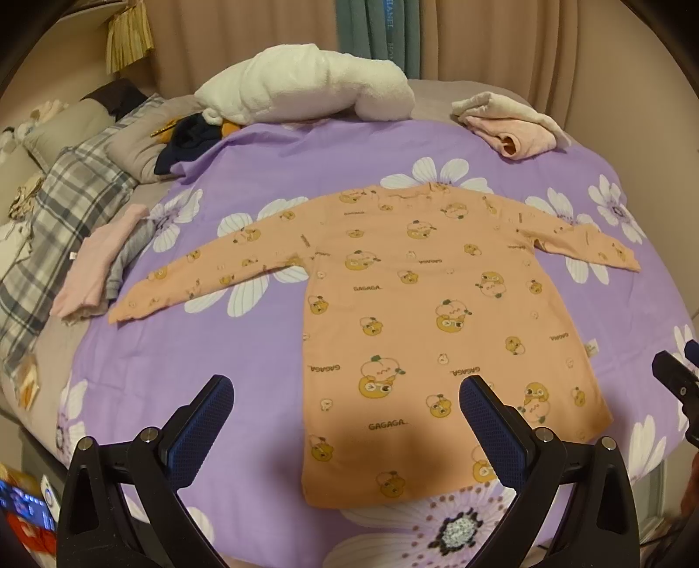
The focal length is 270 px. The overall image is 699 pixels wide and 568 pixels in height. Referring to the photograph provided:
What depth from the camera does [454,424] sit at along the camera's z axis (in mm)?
224

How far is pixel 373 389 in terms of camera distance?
25.5 centimetres

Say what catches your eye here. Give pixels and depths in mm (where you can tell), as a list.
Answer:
- purple sheet (226,350): 296 mm
- grey plaid blanket (56,209)
- orange shirt (419,314): 302 mm

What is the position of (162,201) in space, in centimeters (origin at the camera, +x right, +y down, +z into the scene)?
(-48.3, -25.6, 54.8)

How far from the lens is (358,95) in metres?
0.455

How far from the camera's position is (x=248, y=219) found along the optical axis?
451 millimetres

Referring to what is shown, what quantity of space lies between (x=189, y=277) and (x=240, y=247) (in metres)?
0.096

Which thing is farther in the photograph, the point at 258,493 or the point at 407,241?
the point at 407,241

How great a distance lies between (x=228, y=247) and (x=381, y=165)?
0.351 metres

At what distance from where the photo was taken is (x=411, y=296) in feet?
1.036

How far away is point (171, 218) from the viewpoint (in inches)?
19.16

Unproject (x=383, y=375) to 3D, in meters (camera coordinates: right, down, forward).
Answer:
(0.037, 0.077, 0.264)

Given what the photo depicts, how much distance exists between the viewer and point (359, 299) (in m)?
0.318

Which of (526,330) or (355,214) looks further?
(355,214)

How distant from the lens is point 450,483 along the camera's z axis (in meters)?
0.189

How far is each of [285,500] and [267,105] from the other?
27.15 inches

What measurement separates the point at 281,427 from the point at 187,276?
0.280 metres

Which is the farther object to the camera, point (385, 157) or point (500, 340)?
point (385, 157)
